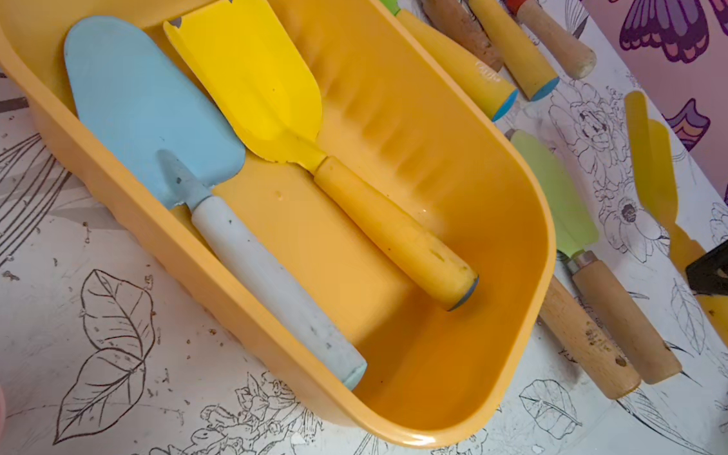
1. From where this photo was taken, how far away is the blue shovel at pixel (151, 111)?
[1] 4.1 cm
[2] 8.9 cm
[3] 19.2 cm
3
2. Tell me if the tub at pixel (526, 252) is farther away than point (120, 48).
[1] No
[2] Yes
2
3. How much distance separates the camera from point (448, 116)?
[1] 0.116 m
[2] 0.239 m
2
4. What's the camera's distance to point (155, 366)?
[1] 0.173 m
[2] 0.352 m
1
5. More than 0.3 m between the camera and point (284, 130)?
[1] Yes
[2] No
2
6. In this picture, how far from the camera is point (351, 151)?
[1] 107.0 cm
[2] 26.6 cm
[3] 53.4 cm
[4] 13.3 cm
2
